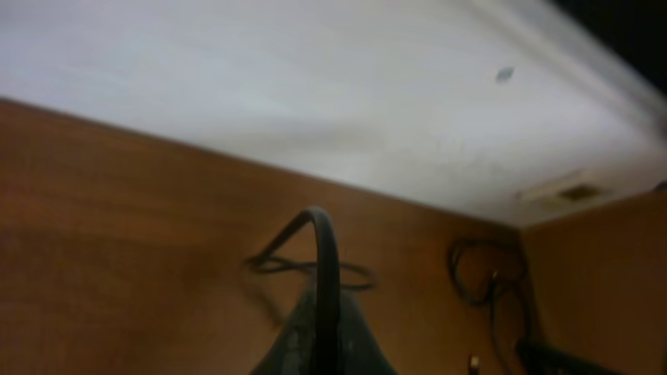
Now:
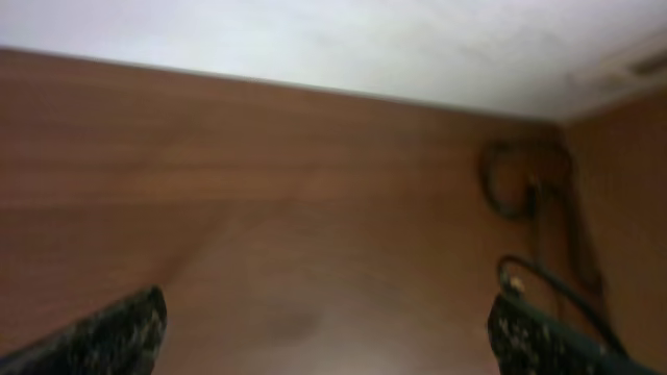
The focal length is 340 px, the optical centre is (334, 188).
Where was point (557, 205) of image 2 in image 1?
[514, 299]
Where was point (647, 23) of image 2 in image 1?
[563, 167]
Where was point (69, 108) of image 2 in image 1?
[155, 173]
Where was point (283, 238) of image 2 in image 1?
[288, 290]
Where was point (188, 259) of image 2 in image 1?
[215, 295]
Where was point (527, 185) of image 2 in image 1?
[489, 278]
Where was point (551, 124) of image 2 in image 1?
[512, 229]
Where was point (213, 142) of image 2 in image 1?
[247, 209]
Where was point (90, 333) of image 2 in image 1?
on the gripper
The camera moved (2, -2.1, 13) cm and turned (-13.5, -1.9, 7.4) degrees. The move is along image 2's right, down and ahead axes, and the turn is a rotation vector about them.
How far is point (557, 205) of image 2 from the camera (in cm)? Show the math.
In image 1: (514, 299)
Lens distortion: small
Without the rotation = (514, 299) rotated by (13.5, 1.9, -7.4) degrees = (529, 193)
Disparity in x = 529 - 557 = -28 px
Pixels from centre = 529 - 334 = 195 px
Depth = (focal length * move right - pixels from centre * move ahead) / disparity = (340 * 2 - 195 * 13) / (-28) = (680 - 2535) / (-28) = -1855 / (-28) = 66.2 cm
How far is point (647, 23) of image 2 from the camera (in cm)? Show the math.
In image 1: (563, 167)
Lens distortion: small
Without the rotation = (563, 167) rotated by (13.5, 1.9, -7.4) degrees = (583, 49)
Disparity in x = 583 - 647 = -64 px
Pixels from centre = 583 - 334 = 249 px
Depth = (focal length * move right - pixels from centre * move ahead) / disparity = (340 * 2 - 249 * 13) / (-64) = (680 - 3237) / (-64) = -2557 / (-64) = 40.0 cm
